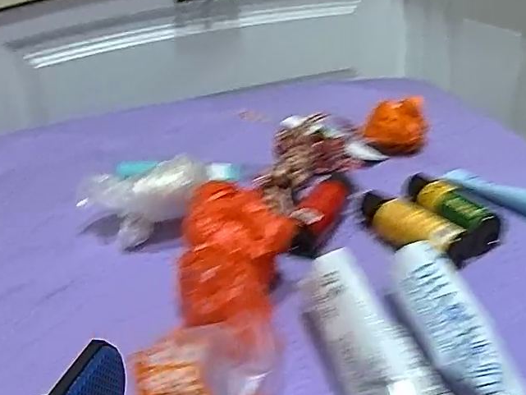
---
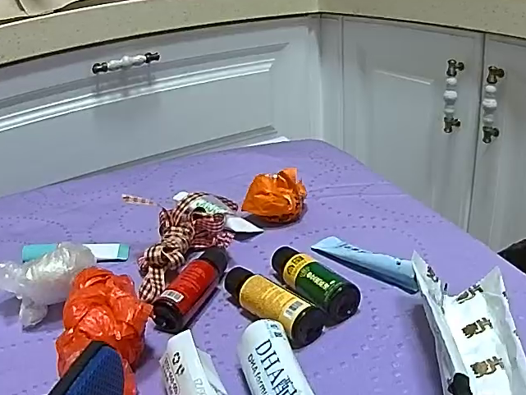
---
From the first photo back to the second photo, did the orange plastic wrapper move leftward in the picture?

Yes

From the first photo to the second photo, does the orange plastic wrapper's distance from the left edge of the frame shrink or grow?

Shrink

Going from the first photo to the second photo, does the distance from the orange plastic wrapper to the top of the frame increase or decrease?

Increase

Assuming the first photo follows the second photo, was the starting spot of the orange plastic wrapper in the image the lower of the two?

Yes

